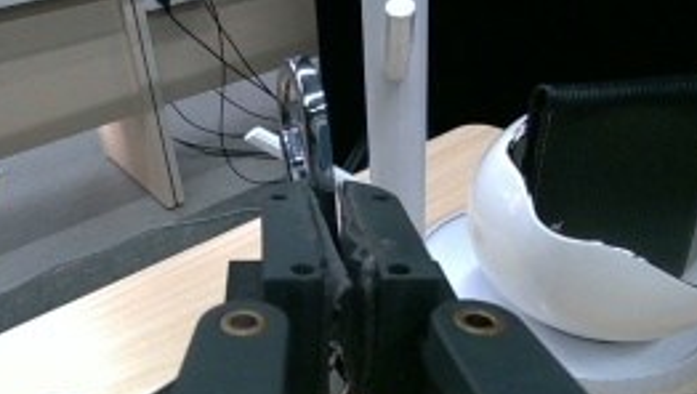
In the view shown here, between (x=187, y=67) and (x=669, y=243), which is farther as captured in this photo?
(x=187, y=67)

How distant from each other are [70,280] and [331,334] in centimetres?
161.1

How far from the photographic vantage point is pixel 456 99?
140.9 cm

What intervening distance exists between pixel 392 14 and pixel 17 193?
84.73 inches

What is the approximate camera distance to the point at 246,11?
1.699 metres

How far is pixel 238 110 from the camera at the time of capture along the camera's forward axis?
2.376m

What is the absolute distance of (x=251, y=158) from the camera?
82.65 inches

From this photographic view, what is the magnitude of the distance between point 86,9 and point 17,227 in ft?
2.597

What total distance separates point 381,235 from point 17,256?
180.8 centimetres

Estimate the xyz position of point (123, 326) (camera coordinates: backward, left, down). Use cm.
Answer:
(-36.1, 14.6, 8.4)

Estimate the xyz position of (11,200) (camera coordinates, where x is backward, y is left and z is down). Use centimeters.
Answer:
(-189.3, 117.6, 1.5)

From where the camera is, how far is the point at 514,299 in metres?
0.314

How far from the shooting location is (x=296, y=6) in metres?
1.813

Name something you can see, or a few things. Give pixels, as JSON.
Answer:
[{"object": "metal ring", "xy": [304, 123]}]

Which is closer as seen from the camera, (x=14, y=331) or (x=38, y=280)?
(x=14, y=331)

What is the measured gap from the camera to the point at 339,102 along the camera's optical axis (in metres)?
1.551

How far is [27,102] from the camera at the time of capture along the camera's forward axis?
1372 mm

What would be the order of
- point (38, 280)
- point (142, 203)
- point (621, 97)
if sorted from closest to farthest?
point (621, 97), point (38, 280), point (142, 203)
